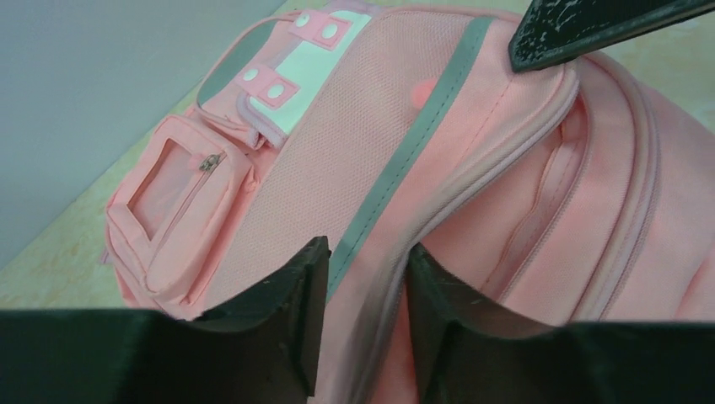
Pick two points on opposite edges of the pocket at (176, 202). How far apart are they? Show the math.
Actual size ≈ 11.2 cm
Opposite edges: (134, 273), (218, 135)
Apparent size = √((218 - 134)² + (273 - 135)²) = 162 px
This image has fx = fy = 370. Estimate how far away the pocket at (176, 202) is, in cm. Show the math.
Depth = focal length × actual size / apparent size = 370 × 11.2 / 162 = 25.6 cm
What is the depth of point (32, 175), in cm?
49.6
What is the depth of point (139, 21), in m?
0.465
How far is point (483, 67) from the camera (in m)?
0.151
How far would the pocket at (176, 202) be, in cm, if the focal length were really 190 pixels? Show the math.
Depth = focal length × actual size / apparent size = 190 × 11.2 / 162 = 13.1 cm
